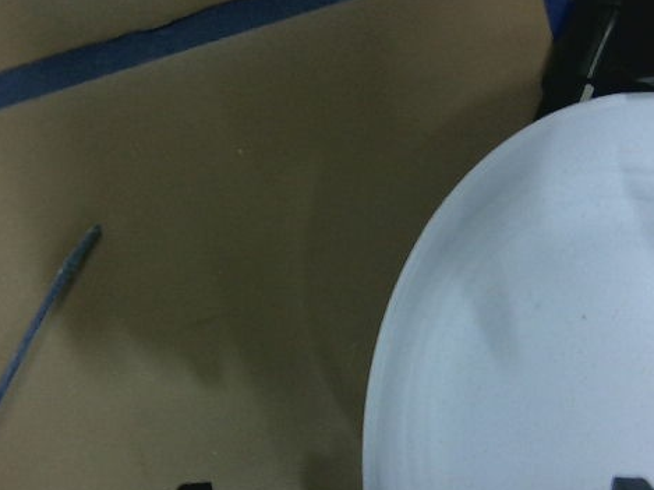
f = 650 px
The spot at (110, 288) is 0.000 m above the tabletop.
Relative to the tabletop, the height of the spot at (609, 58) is 0.024 m.
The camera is 0.206 m above the tabletop.
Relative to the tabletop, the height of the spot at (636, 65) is 0.030 m.
